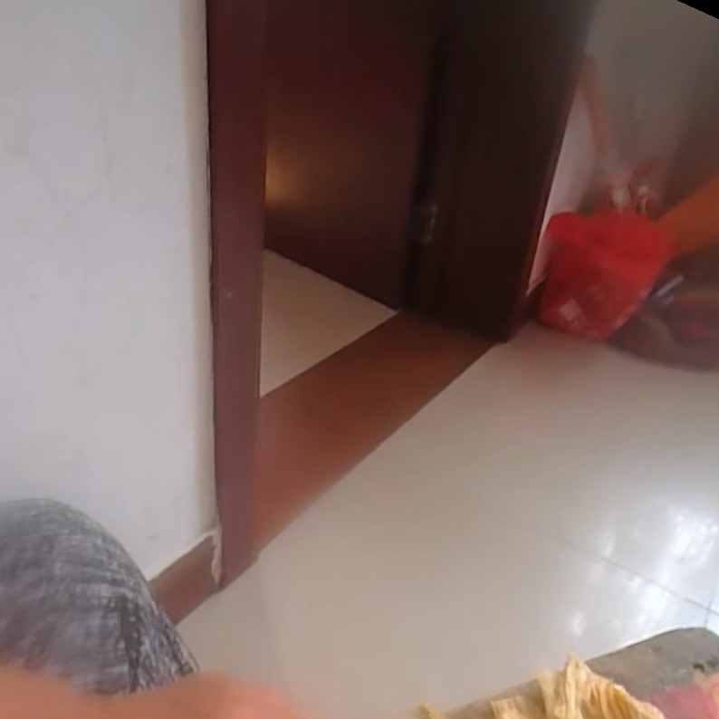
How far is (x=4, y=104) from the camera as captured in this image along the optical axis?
44.4 centimetres

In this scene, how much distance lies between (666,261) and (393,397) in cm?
76.8

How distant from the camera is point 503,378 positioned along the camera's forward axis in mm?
1431

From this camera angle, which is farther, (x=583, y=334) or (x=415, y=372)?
(x=583, y=334)

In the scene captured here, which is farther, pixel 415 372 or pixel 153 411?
pixel 415 372

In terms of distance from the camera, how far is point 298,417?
128.5 cm

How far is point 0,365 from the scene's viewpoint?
510 mm

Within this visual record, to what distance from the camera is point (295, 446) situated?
124.9 cm

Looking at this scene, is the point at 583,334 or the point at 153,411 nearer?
the point at 153,411

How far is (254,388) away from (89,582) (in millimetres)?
814

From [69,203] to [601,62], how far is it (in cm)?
123.5

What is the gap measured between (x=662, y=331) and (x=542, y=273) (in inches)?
13.22

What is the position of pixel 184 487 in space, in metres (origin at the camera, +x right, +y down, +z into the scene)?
(-0.207, 0.151, 0.748)

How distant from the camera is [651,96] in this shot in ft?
4.69

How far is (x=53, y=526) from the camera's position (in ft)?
1.17

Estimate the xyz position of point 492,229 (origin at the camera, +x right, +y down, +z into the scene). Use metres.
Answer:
(0.373, -0.365, 1.784)

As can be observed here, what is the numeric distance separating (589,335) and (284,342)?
78.6cm

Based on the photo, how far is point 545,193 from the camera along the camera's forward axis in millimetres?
1625

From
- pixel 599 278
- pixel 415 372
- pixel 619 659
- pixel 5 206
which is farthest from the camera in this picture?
pixel 599 278

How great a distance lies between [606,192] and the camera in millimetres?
1617

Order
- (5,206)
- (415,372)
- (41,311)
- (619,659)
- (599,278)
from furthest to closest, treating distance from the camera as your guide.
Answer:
(599,278)
(415,372)
(41,311)
(5,206)
(619,659)

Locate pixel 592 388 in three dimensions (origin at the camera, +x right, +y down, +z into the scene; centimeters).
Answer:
(51.9, 6.6, 141.4)

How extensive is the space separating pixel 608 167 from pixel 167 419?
1.32 m
